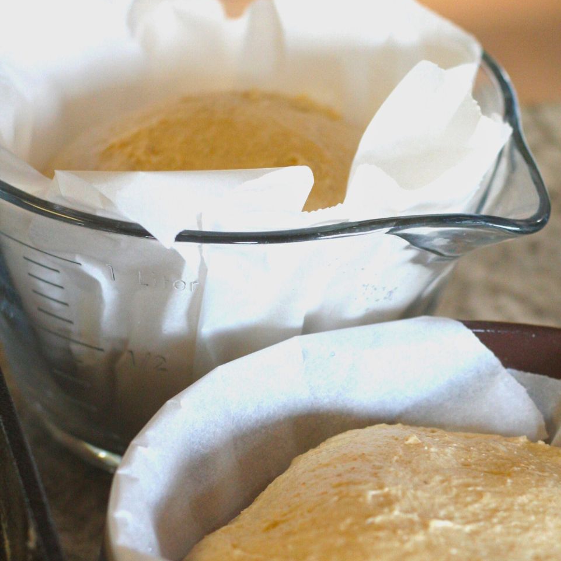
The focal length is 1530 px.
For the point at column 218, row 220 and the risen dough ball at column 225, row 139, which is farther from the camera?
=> The risen dough ball at column 225, row 139 is more distant.
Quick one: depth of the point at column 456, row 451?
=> Around 0.638 meters.
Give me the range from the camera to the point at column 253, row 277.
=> 0.643 meters from the camera.
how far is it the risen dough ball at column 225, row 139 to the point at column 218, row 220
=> I'd say 0.113 meters.
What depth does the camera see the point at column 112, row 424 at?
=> 0.718 meters, roughly.
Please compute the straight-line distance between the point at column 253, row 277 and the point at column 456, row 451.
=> Looks like 0.112 meters.
